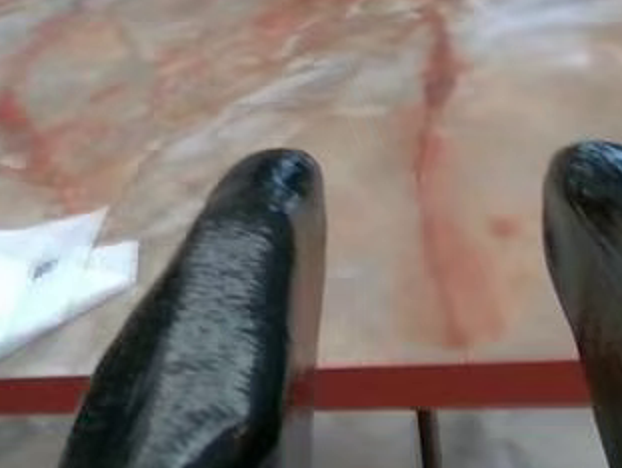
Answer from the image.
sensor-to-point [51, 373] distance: 27.7cm
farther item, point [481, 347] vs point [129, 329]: Point [481, 347]
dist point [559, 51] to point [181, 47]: 27.6cm
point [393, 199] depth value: 31.7cm
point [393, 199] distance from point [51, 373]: 13.9cm
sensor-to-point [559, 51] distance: 39.6cm
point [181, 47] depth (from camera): 56.7cm
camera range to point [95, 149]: 44.1cm
